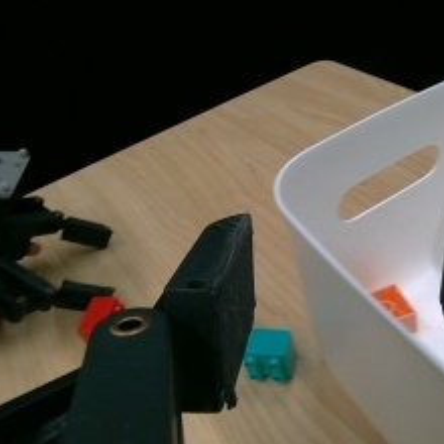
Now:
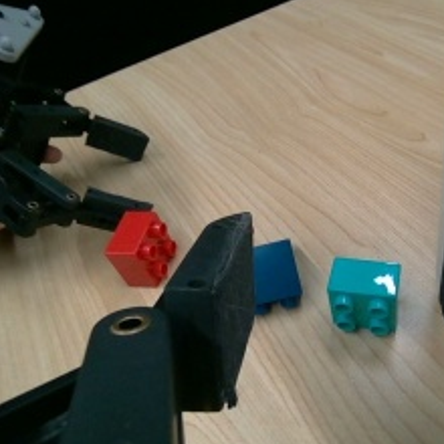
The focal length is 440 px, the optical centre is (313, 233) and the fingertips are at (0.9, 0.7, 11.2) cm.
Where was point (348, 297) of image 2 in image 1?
[253, 357]
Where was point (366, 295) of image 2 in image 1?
[266, 355]
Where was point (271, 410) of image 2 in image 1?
[200, 443]
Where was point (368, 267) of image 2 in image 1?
[268, 334]
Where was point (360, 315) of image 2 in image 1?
[264, 369]
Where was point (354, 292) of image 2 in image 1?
[258, 353]
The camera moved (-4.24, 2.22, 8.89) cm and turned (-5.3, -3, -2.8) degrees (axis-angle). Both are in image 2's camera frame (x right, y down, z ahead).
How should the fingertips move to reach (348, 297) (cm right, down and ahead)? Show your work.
Match in image 1: (253, 357)
Lens distortion: small
Corrected for the turn = (253, 357) rotated by (5.3, 3, 2.8) degrees = (273, 311)
Disparity in x = 273 - 348 = -75 px
Pixels from centre = 273 - 313 = -40 px
Depth = (focal length * move right - pixels from centre * move ahead) / disparity = (440 * (-4.24) - (-40) * 8.89) / (-75) = (-1865.6 - (-355.6)) / (-75) = -1510 / (-75) = 20.1 cm
Right of the camera = (x - centre x) * depth / focal length = (348 - 313) * 20.1 / 440 = 1.6 cm
Down from the camera = (y - centre y) * depth / focal length = (297 - 233) * 20.1 / 440 = 2.9 cm
From the fingertips = (right, down, depth) - fingertips = (1.6, 2.9, 20.1) - (0.9, 0.7, 11.2) = (0.7, 2.2, 8.9) cm
Between the fingers? no
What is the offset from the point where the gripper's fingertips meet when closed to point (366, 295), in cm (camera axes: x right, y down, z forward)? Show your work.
Match in image 1: (266, 355)
Lens distortion: small
Corrected for the turn = (266, 355) rotated by (5.3, 3, 2.8) degrees = (285, 310)
Disparity in x = 285 - 366 = -81 px
Pixels from centre = 285 - 313 = -28 px
Depth = (focal length * move right - pixels from centre * move ahead) / disparity = (440 * (-4.24) - (-28) * 8.89) / (-81) = (-1865.6 - (-248.92)) / (-81) = -1616.68 / (-81) = 20.0 cm
Right of the camera = (x - centre x) * depth / focal length = (366 - 313) * 20.0 / 440 = 2.4 cm
Down from the camera = (y - centre y) * depth / focal length = (295 - 233) * 20.0 / 440 = 2.8 cm
From the fingertips = (right, down, depth) - fingertips = (2.4, 2.8, 20.0) - (0.9, 0.7, 11.2) = (1.5, 2.1, 8.8) cm
Between the fingers? no
